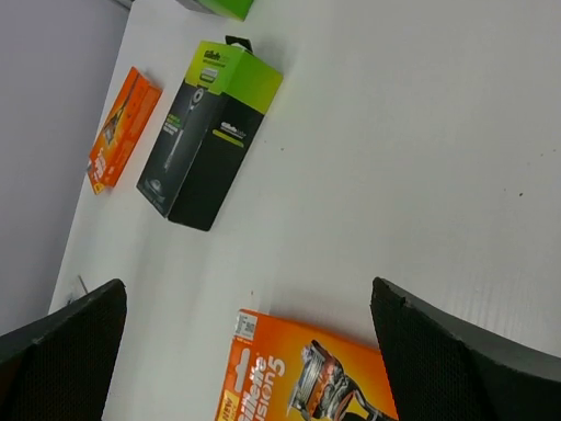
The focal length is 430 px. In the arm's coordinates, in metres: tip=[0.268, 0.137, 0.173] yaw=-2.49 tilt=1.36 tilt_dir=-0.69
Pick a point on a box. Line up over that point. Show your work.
Box: at (306, 398)
Where the gripper would land: (450, 336)
Gap right in the image ≈ -0.096 m
Gap up in the image ≈ -0.031 m
Image right, in the arm's axes = (cos(yaw), sin(yaw)) = (cos(-2.49), sin(-2.49)) = (-0.795, -0.606)
Image up, in the arm's axes = (-sin(yaw), cos(yaw)) = (0.606, -0.795)
Move = gap right · image right + gap up · image up = -0.096 · (-0.795, -0.606) + (-0.031) · (0.606, -0.795) = (0.058, 0.083) m
Target = tip + move = (0.268, 0.137) + (0.058, 0.083) = (0.326, 0.220) m
Length of the move = √(0.058² + 0.083²) = 0.101 m
Lined up to begin with (within 0.02 m)? 0.101 ≥ 0.02, so no
